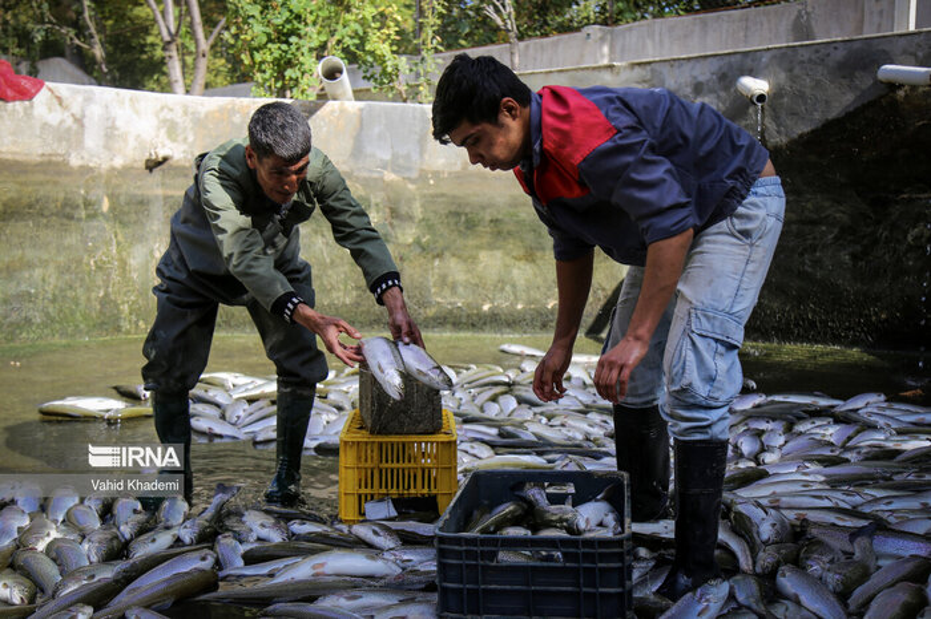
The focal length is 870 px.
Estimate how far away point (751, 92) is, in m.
6.99
